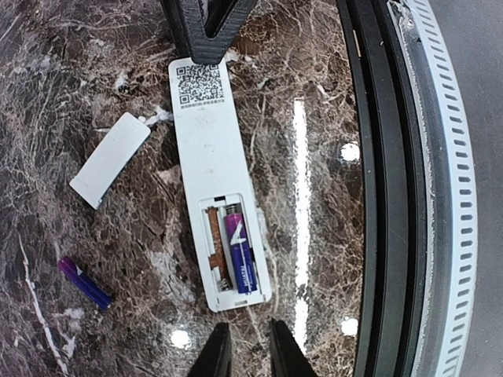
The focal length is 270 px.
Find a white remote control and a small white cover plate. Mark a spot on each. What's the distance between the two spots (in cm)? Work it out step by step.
White remote control: pixel (208, 150), depth ~ 14.2 cm
Small white cover plate: pixel (111, 159), depth ~ 15.4 cm
Offset across the image ~ 6.4 cm
Depth offset = 15.4 - 14.2 = 1.2 cm
Distance = sqrt(offset across the image**2 + depth offset**2) = sqrt(6.4**2 + 1.2**2) = 6.5 cm
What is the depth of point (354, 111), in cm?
17.7
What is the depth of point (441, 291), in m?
0.164
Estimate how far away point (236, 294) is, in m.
0.136
